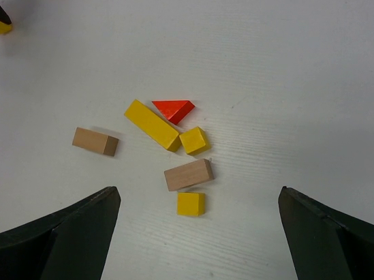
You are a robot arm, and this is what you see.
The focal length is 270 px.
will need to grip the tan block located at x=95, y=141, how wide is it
Somewhere near 1.0 inches.

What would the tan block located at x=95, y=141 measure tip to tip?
I'd put the tan block located at x=95, y=141 at 2.2 inches.

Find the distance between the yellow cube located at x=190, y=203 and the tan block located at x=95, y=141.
Close to 5.7 inches.

